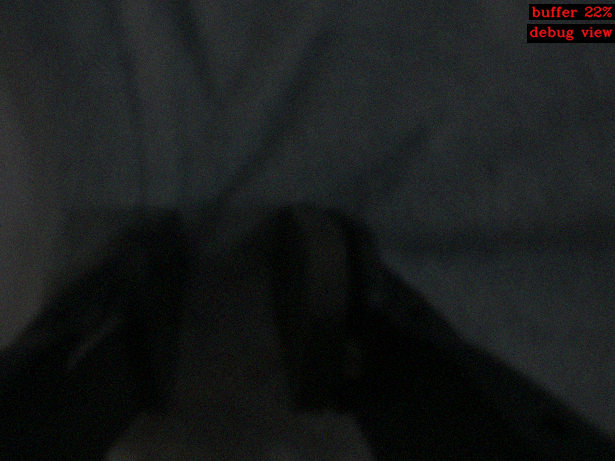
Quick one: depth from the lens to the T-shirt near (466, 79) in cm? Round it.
About 13 centimetres
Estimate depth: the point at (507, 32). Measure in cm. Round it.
About 13 centimetres
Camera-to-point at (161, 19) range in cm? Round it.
About 12 centimetres
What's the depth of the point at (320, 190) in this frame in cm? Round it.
About 12 centimetres
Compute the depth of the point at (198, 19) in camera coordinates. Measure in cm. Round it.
About 12 centimetres
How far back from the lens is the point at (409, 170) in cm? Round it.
About 13 centimetres
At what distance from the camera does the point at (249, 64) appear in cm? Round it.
About 12 centimetres
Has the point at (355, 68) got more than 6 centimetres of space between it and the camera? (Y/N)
Y
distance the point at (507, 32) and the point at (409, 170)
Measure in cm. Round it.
About 4 centimetres
